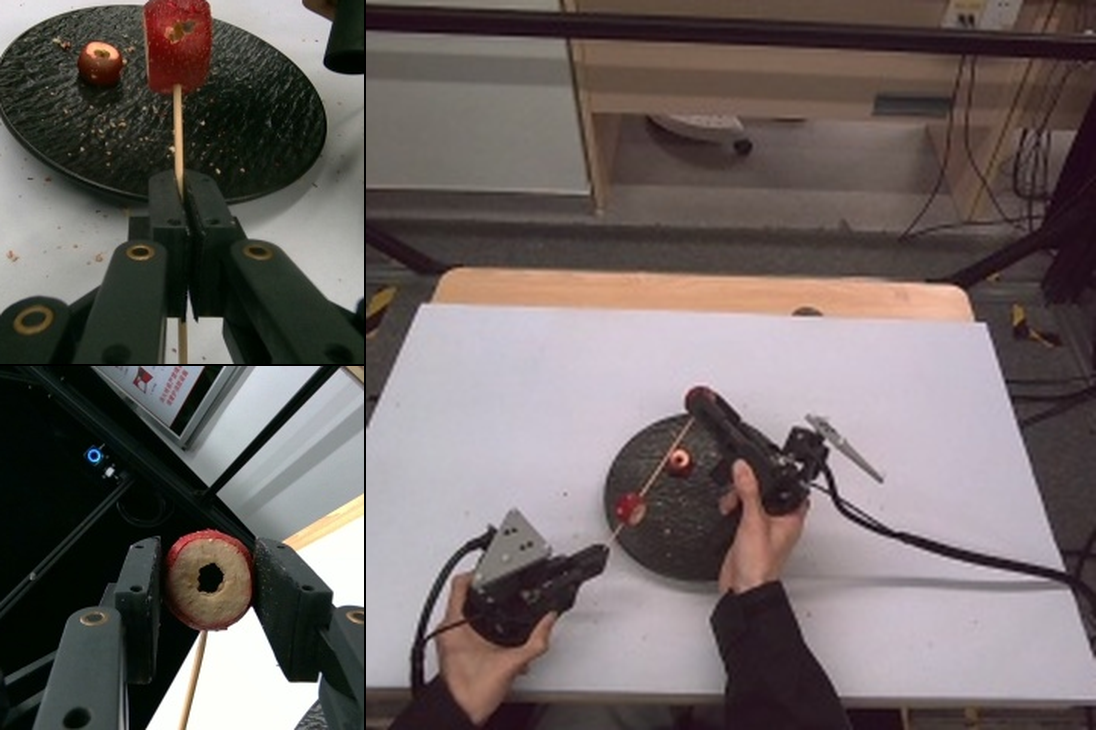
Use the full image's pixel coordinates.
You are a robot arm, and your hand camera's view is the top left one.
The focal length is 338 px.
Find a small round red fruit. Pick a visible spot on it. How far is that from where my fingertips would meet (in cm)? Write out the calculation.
Where the fingertips would meet: at (173, 201), depth ≈ 11.4 cm
Small round red fruit: at (99, 62), depth ≈ 21.5 cm
Ahead = object depth - fingertip depth = 21.5 - 11.4 = 10.1 cm
Right of the fingertips ≈ -3.8 cm
Down from the fingertips ≈ -8.3 cm
Straight-line distance = sqrt(ahead^2 + right^2 + down^2) = sqrt(10.1^2 + (-3.8)^2 + (-8.3)^2) = 13.6 cm
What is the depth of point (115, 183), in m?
0.16
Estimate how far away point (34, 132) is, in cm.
17.3
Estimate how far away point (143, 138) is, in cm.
19.6
